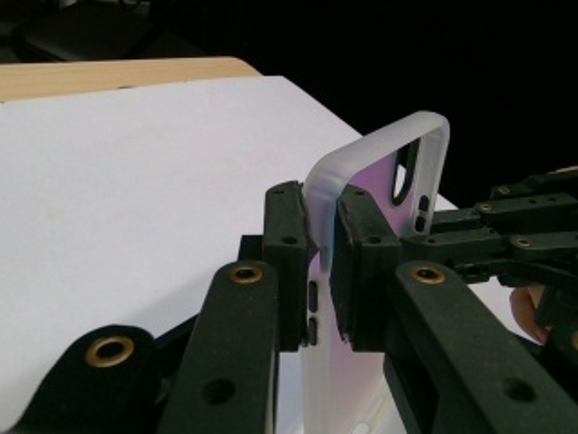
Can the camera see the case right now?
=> Yes.
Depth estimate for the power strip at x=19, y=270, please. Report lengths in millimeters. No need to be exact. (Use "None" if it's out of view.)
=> None
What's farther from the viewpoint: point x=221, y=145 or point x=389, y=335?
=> Point x=221, y=145.
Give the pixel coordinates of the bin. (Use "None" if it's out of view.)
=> None
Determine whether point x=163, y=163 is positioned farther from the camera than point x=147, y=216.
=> Yes.
